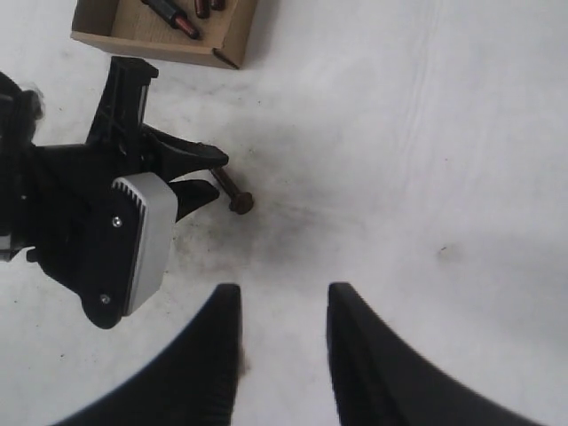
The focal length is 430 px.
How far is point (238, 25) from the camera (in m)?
0.34
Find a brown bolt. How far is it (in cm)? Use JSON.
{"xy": [241, 204], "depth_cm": 33.6}
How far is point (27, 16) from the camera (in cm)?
46.1
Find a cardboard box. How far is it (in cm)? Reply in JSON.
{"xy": [121, 27], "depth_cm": 41.1}
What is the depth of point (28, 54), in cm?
45.4
